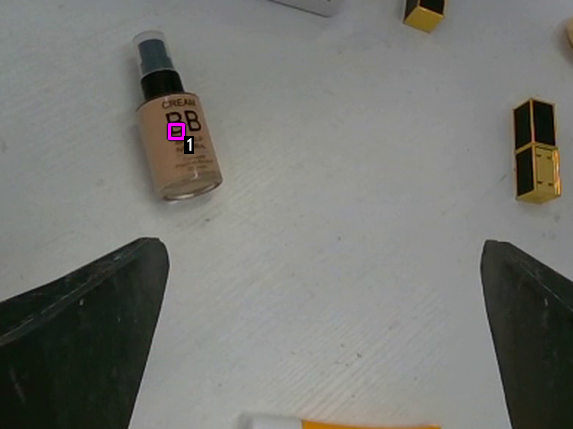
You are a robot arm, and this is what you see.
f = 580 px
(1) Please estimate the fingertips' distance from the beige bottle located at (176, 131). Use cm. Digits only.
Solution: 19
